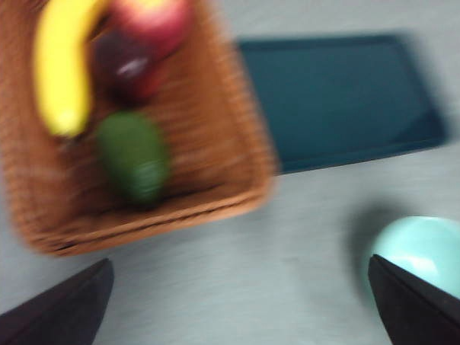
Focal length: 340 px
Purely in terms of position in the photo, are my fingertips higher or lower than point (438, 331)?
Higher

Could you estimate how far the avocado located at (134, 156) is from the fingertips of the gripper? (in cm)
17.8cm

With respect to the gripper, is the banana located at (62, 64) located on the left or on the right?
Left

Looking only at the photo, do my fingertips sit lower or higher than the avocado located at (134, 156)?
Lower

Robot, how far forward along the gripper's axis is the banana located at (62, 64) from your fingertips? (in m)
0.197m

